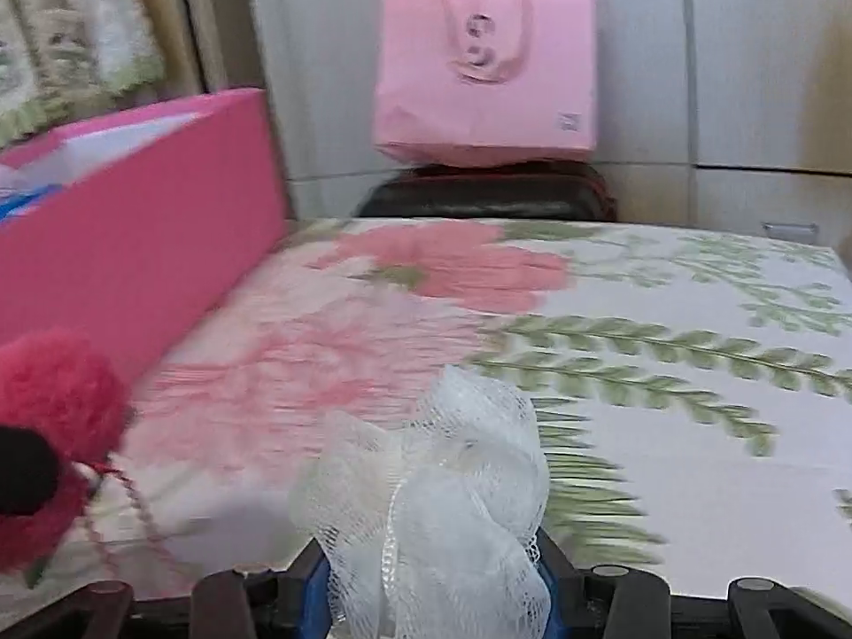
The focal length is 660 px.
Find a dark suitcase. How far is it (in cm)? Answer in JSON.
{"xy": [541, 190], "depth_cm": 85.6}
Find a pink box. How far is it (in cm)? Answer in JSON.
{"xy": [167, 209], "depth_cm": 32.2}
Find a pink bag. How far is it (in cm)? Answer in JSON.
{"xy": [487, 77], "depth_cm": 83.7}
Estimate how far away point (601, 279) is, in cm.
34.8
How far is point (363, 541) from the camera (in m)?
0.118
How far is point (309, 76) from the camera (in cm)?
101.2
